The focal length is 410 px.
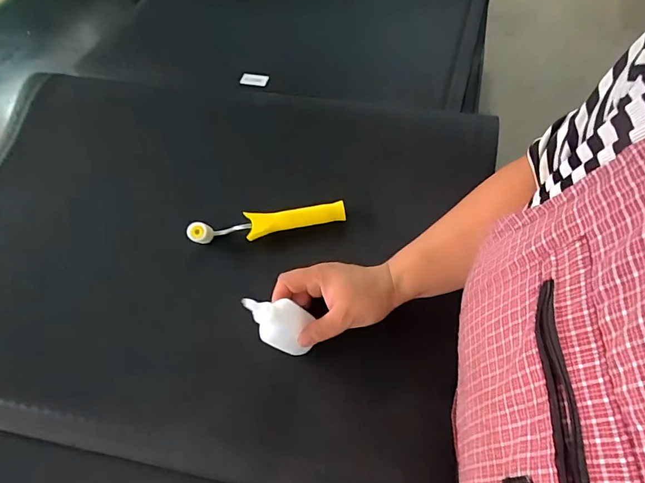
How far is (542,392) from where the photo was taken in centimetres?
20.3

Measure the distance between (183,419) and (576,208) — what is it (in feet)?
1.36

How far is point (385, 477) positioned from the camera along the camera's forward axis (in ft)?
1.28

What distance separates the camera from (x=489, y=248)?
0.31 m

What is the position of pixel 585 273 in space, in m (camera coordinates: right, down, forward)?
(0.139, 0.017, 0.204)

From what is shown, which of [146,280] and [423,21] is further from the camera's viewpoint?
[423,21]

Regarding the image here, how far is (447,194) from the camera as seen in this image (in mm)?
583

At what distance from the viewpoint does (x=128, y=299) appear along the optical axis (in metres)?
0.53

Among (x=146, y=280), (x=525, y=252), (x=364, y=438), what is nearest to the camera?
(x=525, y=252)

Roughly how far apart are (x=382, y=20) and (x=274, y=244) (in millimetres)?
986

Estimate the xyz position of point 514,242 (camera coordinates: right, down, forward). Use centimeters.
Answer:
(13.4, 0.1, 27.4)

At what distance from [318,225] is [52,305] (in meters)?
0.33

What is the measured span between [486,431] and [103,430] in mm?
396

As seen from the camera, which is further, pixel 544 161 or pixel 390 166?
pixel 390 166

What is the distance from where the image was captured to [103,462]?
444 millimetres

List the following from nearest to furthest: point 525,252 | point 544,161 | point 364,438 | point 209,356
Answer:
point 525,252, point 544,161, point 364,438, point 209,356

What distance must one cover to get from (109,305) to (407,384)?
364 millimetres

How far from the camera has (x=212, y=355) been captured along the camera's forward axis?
48.5 cm

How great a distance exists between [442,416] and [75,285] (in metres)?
0.46

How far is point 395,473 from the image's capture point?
1.279ft

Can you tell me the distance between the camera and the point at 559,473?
7.06 inches

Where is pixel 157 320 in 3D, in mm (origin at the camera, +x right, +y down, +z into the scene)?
(-194, 95, 517)

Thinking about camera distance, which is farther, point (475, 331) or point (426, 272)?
point (426, 272)
